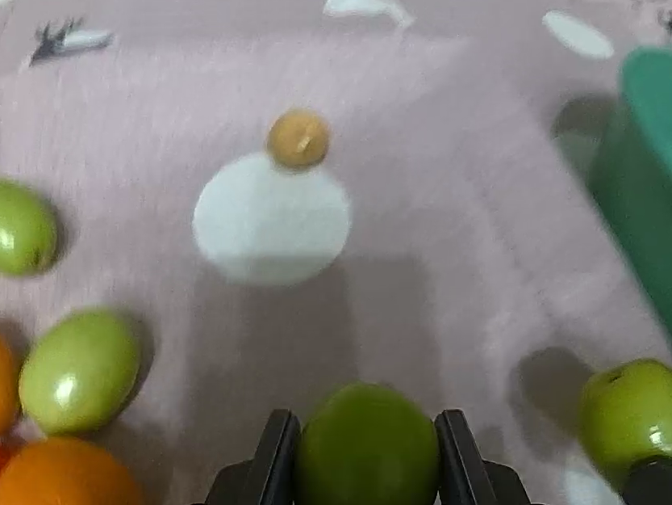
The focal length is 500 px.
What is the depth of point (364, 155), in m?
0.231
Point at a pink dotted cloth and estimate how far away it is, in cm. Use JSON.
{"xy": [453, 148], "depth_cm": 22.6}
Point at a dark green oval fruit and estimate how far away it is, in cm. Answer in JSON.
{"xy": [366, 495], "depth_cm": 9.4}
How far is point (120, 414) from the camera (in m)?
0.155
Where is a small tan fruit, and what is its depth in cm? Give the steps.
Location: (298, 137)
Opposite edges: (267, 139), (330, 139)
Size in pixels = 330 - 267 = 63 px
Actual size ≈ 2.8 cm
Distance = focal length × actual size / size in pixels = 500 × 2.8 / 63 = 22.2 cm
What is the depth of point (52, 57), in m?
0.240
